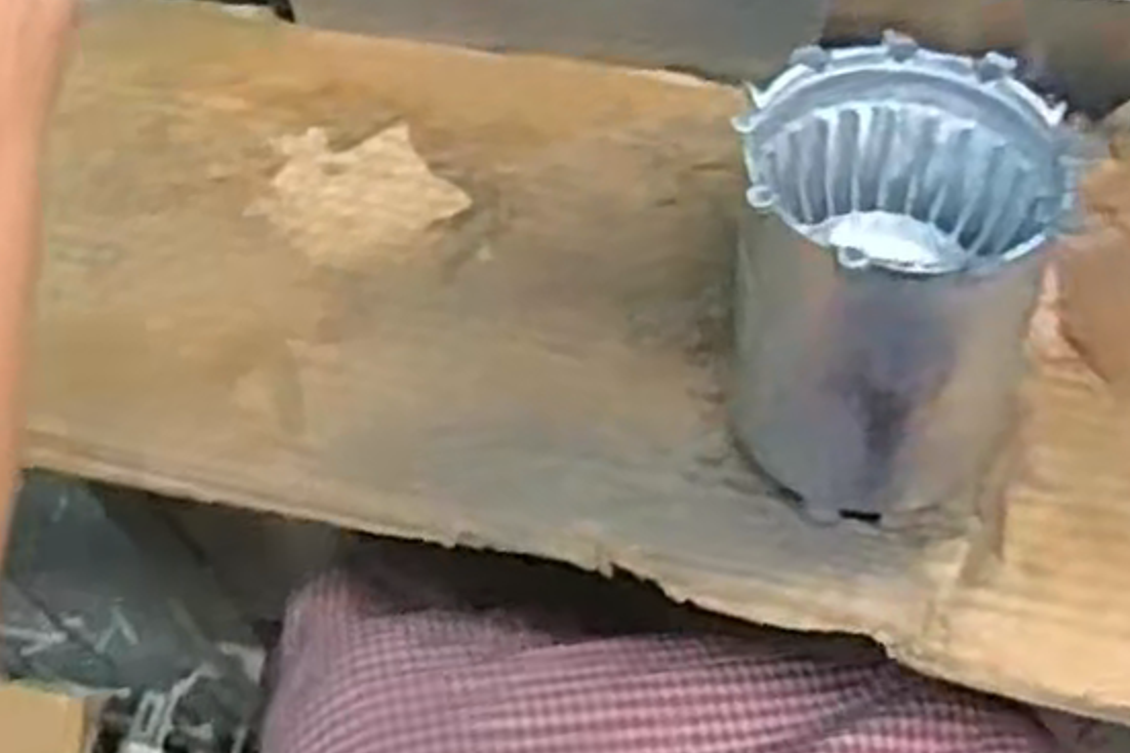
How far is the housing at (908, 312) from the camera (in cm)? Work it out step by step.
Edges: (902, 41), (902, 523)
Physical size ≈ 15.0 cm
Apparent size = 523 - 41 = 482 px
Focal length ≈ 1490 px
Distance from the camera = focal length · physical size / apparent size = 1490 · 15.0 / 482 = 46.4 cm
